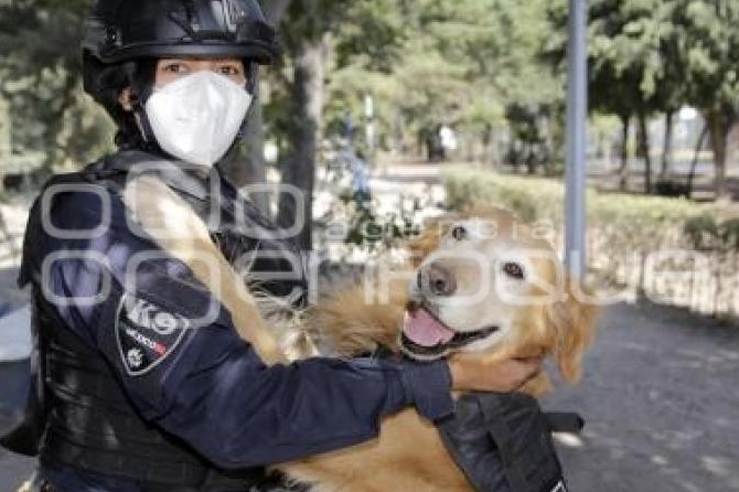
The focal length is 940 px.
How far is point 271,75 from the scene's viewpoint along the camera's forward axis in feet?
47.9

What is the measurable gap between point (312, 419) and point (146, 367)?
0.91 feet

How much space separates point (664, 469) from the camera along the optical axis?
576 cm

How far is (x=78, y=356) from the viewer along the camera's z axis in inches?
66.3

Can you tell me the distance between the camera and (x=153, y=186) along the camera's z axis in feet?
5.57

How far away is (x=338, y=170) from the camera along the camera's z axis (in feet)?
43.2

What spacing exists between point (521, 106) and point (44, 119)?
20.1 m

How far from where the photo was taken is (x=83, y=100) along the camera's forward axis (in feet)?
86.8

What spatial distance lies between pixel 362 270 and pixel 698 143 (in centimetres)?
3190

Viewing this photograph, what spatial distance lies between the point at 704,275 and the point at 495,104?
3257 centimetres

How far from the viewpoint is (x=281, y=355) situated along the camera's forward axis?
1715 millimetres

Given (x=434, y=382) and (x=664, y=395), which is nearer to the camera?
(x=434, y=382)

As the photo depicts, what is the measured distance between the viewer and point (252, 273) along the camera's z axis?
201 cm

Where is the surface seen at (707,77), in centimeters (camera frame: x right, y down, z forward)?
(819, -408, 2287)

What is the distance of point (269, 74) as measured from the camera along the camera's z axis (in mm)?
14177

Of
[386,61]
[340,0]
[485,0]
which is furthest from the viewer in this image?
[485,0]

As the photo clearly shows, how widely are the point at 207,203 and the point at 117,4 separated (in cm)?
45

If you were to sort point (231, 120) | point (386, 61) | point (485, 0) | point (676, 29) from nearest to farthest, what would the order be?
point (231, 120)
point (676, 29)
point (386, 61)
point (485, 0)

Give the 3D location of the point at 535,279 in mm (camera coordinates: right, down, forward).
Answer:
(349, 71, 1980)

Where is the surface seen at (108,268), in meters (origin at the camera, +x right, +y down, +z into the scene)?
(-0.43, 0.04, 1.53)

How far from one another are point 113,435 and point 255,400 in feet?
1.23

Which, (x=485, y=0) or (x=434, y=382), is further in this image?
(x=485, y=0)

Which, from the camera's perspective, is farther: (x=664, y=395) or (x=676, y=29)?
(x=676, y=29)
